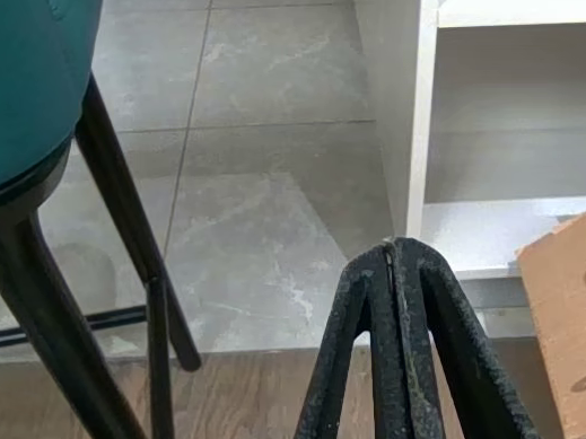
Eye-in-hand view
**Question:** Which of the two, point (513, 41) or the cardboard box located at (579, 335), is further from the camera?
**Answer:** Point (513, 41) is farther.

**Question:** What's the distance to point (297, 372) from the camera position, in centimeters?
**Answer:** Depth: 95.4 cm.

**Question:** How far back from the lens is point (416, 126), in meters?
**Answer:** Estimated at 0.787 m.

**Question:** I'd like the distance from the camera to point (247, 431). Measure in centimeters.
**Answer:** I'd estimate 88.5 cm.

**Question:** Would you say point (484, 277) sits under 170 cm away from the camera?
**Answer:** Yes

